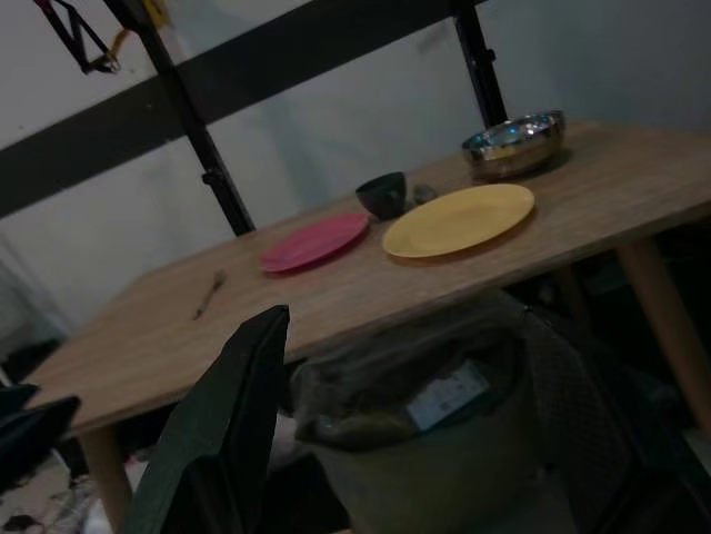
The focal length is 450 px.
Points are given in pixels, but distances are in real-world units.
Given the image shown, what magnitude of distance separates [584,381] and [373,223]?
2.195ft

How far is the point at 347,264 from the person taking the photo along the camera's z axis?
640mm

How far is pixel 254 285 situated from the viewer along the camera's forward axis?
0.714m

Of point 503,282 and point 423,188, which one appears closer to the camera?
point 503,282

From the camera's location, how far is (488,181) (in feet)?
2.323

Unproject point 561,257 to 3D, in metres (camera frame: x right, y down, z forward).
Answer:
(0.201, -0.002, 0.438)

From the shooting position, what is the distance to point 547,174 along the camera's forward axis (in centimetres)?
64.2

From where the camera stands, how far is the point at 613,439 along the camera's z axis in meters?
0.070

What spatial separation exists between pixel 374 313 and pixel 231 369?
1.304 feet

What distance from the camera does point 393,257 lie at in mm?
594

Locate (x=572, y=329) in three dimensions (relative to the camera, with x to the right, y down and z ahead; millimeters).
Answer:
(45, 14, 92)

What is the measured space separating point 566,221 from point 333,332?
0.919ft

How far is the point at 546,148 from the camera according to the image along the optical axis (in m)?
0.642

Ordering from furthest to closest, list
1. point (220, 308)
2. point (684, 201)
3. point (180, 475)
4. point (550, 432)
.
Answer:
point (220, 308)
point (684, 201)
point (550, 432)
point (180, 475)

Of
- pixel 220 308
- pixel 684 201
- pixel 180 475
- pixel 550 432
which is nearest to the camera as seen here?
pixel 180 475

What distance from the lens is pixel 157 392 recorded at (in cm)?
52.9

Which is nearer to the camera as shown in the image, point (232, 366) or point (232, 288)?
point (232, 366)

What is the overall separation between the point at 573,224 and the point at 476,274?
123 millimetres

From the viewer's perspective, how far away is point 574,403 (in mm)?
83

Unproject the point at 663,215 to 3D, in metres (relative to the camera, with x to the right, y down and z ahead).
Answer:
(0.291, -0.042, 0.423)

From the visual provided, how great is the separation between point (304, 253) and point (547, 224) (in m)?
0.380

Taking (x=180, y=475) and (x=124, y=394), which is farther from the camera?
(x=124, y=394)
